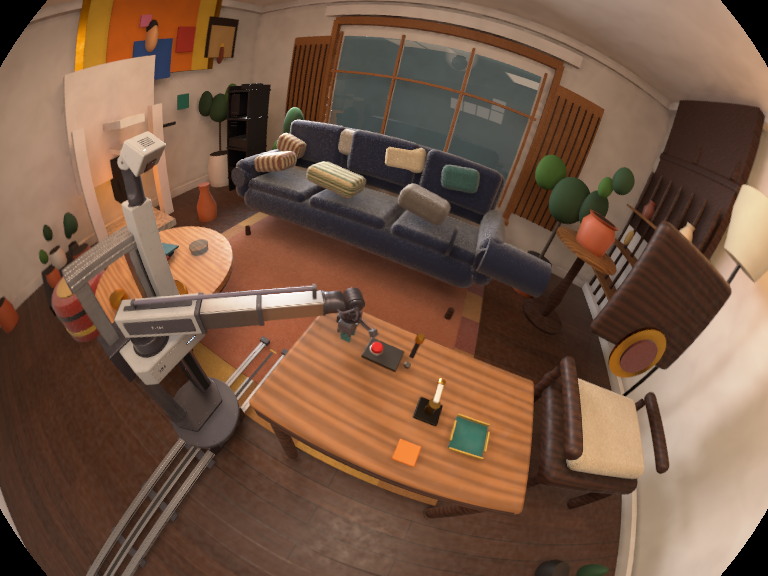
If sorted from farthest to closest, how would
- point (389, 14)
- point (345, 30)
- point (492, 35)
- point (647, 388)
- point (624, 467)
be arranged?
point (345, 30) → point (389, 14) → point (492, 35) → point (647, 388) → point (624, 467)

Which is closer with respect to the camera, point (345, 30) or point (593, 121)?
point (593, 121)

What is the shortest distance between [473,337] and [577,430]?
57.02 inches

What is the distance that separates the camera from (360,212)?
2.204m

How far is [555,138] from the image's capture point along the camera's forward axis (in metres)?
2.536

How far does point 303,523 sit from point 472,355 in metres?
1.763

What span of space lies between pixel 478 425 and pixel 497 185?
214.1cm

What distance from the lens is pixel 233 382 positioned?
1.499 meters

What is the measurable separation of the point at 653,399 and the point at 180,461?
2.962 meters

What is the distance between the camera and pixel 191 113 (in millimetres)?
2841

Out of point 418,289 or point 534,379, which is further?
point 418,289

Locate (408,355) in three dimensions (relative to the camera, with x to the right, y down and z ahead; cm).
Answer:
(9.6, 26.3, 101.7)

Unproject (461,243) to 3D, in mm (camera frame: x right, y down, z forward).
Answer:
(641, -368, 2125)

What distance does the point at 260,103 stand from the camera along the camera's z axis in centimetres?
281.6

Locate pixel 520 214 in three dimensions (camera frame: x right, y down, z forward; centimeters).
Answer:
(191.4, -103.1, 331.5)

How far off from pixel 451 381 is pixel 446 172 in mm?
1957

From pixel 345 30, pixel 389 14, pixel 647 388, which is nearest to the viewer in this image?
pixel 647 388

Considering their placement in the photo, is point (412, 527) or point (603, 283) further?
point (603, 283)

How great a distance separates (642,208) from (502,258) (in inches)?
98.34

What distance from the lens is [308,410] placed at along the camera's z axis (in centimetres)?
76.9

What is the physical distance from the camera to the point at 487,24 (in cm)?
197.9

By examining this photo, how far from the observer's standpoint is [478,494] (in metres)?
0.629

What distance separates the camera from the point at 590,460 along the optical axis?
2.664 feet
